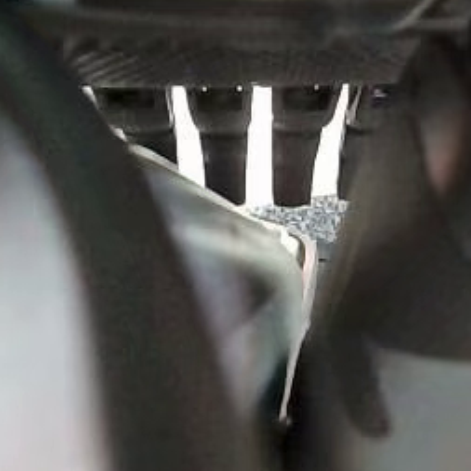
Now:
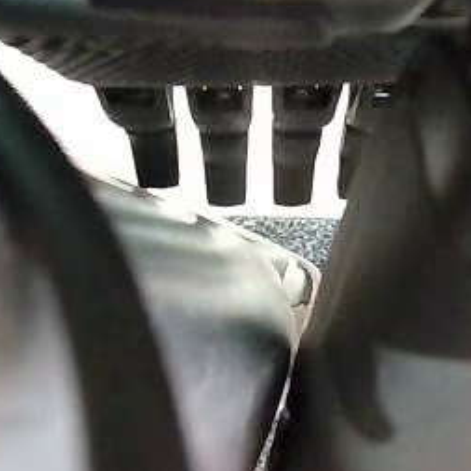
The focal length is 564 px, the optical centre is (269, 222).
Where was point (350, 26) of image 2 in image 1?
on the gripper
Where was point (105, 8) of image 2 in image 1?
on the gripper
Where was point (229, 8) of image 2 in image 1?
on the gripper
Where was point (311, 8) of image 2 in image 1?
on the gripper
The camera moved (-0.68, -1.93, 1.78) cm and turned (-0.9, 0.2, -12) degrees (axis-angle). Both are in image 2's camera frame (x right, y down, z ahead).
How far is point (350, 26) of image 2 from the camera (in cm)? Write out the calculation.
In image 1: it moves with the camera, so can't triangulate
Estimated depth ≈ 6.6 cm
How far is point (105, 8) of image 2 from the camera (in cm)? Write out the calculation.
In image 1: it moves with the camera, so can't triangulate
Estimated depth ≈ 6.3 cm
